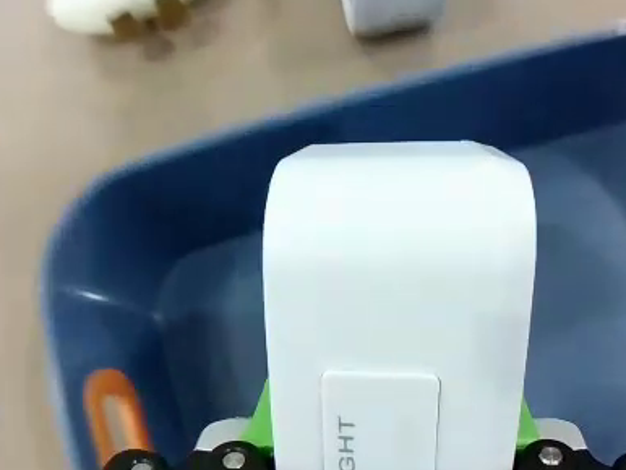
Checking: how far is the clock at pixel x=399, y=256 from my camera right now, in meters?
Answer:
About 0.091 meters
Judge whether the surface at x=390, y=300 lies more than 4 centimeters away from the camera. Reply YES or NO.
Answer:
YES
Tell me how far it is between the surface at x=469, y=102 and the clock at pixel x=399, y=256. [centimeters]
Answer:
About 13.1 centimeters
